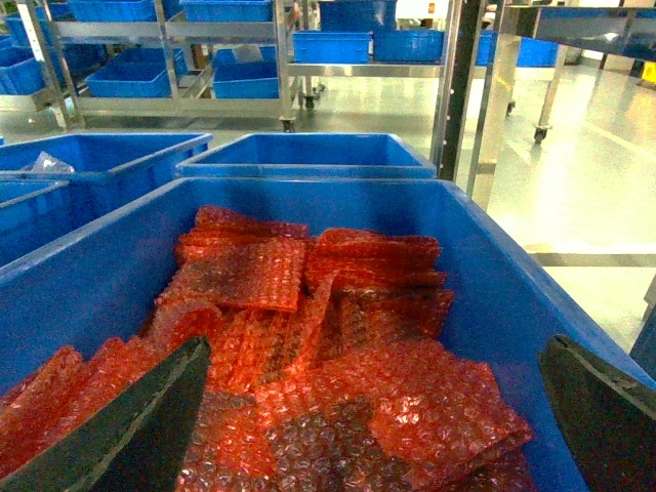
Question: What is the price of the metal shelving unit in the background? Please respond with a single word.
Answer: Unknown

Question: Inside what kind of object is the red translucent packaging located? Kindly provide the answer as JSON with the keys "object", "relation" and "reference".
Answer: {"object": "red bubble wrap", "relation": "in", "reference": "blue bin"}

Question: How far back from the lens is the red bubble wrap @ (x=309, y=339)?
Answer: 31.6 cm.

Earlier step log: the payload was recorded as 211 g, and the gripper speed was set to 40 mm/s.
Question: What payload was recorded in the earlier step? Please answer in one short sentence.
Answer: The recorded payload was 211 g.

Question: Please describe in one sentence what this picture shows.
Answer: The picture shows a gripper positioned over a blue bin holding red bubble wrap, with further blue containers and metal shelving in the background.

